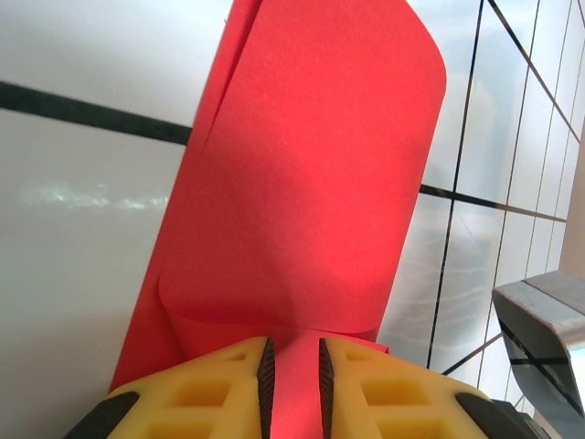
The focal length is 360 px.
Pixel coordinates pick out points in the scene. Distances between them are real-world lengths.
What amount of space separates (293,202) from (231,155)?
2.3cm

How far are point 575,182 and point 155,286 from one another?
0.57 meters

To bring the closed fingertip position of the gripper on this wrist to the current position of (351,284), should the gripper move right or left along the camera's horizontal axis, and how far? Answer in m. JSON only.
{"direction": "right", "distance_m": 0.019}

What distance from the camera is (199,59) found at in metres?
0.07

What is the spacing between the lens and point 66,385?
0.06 meters

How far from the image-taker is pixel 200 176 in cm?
7.8

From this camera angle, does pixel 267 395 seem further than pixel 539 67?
No

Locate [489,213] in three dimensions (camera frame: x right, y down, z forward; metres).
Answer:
(0.124, -0.005, 0.225)

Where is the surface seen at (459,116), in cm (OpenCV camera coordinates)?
(8.0, -5.0, 17.2)

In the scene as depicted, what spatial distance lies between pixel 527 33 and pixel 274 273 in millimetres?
249

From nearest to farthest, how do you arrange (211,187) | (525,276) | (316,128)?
1. (211,187)
2. (316,128)
3. (525,276)

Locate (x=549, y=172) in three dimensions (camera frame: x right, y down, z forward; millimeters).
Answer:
(247, -47, 342)

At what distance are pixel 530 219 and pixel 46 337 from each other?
0.35m

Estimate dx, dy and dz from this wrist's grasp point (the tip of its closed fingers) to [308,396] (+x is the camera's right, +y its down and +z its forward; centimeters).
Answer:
(0.4, 2.0, 1.8)

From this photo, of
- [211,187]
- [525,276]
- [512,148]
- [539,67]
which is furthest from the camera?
[525,276]

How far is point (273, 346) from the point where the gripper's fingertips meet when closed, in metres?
0.006

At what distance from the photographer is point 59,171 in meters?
0.06

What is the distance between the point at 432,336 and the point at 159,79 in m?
0.17

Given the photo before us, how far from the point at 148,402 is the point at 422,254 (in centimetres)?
13.3

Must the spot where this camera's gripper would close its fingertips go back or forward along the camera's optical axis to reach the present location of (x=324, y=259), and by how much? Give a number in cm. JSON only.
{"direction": "forward", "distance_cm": 1.7}

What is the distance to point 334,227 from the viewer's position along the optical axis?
0.368 feet

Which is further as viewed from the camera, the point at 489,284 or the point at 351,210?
the point at 489,284

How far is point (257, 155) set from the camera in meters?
0.09

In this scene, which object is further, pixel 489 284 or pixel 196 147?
pixel 489 284

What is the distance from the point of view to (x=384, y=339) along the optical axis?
148 mm

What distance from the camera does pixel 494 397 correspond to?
0.30 m

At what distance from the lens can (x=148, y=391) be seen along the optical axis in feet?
0.21
